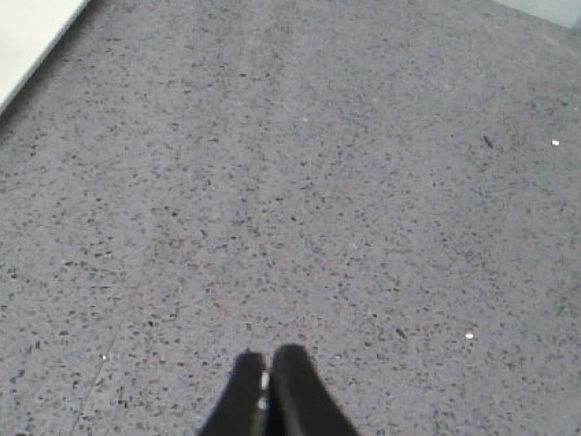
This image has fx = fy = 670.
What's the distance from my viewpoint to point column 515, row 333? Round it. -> Depth: 13 inches.
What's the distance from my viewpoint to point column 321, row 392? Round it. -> Depth: 4 inches.
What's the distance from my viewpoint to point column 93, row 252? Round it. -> Depth: 12 inches.
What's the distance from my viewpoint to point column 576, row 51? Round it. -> Depth: 21 inches.
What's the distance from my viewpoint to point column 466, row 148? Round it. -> Depth: 17 inches.
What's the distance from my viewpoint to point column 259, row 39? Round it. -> Depth: 17 inches.
